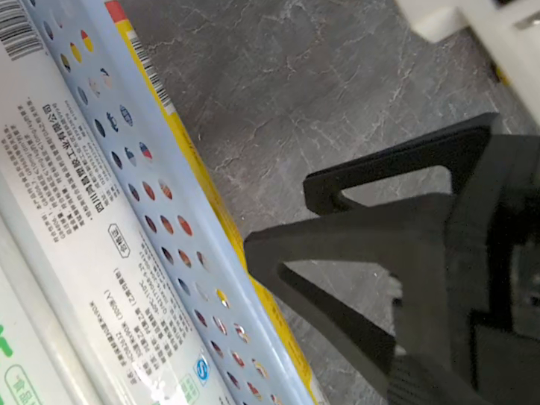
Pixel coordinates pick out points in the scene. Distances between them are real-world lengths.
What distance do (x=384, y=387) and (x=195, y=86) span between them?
0.502ft

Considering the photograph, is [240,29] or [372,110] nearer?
[240,29]

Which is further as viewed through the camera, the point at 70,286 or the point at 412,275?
the point at 70,286

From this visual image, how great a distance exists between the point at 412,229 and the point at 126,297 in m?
0.104

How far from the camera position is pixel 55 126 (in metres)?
0.176

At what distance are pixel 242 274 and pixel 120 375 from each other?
0.205ft

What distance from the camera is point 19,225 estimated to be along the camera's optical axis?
17.2 centimetres

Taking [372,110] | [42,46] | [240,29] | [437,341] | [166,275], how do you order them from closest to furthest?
[437,341] < [42,46] < [166,275] < [240,29] < [372,110]

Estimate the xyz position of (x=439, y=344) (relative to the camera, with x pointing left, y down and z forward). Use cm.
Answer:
(-4.0, 3.2, 15.4)

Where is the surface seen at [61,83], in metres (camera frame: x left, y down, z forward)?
(0.082, -0.043, 0.182)

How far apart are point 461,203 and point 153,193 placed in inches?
3.95

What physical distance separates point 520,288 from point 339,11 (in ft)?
0.745

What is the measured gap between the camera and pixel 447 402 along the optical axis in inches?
3.74

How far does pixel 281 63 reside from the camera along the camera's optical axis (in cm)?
29.8

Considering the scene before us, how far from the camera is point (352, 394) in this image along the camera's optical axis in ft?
1.055

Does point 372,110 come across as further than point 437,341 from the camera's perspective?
Yes

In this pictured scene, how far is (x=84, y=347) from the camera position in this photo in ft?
0.617

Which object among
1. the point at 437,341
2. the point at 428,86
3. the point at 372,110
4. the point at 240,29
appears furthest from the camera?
the point at 428,86

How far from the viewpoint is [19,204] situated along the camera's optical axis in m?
0.171

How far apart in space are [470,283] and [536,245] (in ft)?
0.056

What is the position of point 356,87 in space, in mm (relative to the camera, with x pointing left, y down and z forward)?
(-51, -69, 332)

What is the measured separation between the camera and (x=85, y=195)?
18.3 centimetres

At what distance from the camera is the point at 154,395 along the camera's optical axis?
0.202 meters
